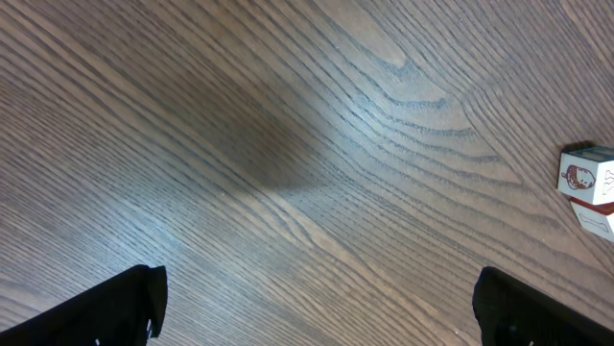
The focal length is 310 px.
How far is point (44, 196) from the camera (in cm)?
20.0
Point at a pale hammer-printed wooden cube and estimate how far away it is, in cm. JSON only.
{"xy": [587, 163], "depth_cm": 21.0}
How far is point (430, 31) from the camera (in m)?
0.197
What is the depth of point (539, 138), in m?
0.228
